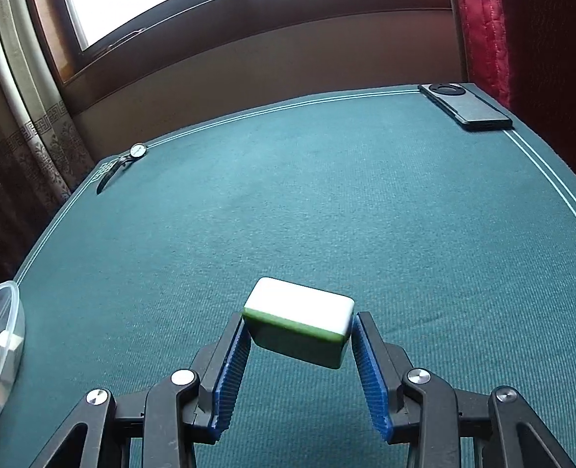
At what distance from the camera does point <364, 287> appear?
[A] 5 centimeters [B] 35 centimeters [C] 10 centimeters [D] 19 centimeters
[D]
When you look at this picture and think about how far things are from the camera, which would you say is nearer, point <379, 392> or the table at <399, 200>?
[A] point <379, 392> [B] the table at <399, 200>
[A]
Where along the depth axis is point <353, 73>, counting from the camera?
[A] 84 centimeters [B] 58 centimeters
[B]
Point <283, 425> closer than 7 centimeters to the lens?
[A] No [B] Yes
[A]
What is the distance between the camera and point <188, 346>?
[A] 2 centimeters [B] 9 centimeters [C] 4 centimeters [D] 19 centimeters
[D]
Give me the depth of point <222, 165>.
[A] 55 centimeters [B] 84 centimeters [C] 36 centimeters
[C]
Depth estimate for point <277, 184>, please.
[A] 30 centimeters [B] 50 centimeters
[A]
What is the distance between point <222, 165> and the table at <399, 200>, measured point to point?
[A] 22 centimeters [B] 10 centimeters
[A]
